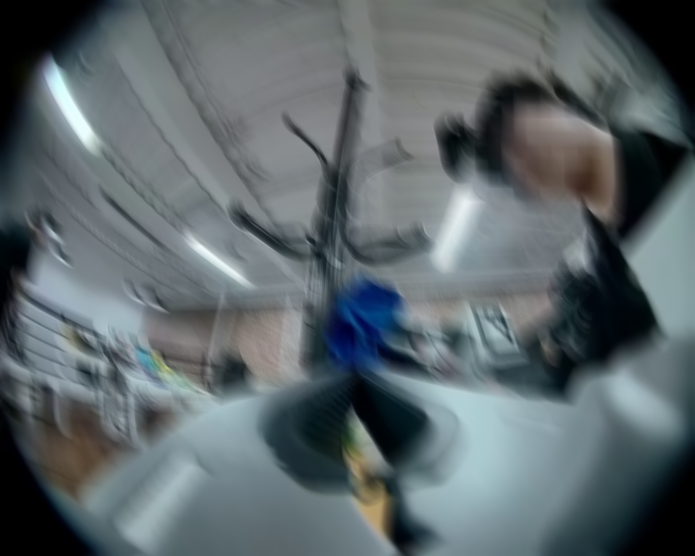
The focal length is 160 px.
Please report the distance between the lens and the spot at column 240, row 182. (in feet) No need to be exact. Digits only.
5

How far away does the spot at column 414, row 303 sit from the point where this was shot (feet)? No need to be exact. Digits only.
9

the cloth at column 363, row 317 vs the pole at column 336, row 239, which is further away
pole

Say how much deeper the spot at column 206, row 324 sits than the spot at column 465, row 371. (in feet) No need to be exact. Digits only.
10

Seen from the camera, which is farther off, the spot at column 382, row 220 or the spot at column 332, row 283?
spot at column 382, row 220

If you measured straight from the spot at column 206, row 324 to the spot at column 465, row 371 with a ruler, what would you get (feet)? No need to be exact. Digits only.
16

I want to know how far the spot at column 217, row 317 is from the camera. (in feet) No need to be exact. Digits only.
11

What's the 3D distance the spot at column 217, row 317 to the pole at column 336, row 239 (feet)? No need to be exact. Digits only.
15

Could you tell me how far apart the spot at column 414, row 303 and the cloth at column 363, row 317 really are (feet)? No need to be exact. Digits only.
9

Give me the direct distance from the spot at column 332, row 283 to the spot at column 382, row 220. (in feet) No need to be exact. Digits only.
5

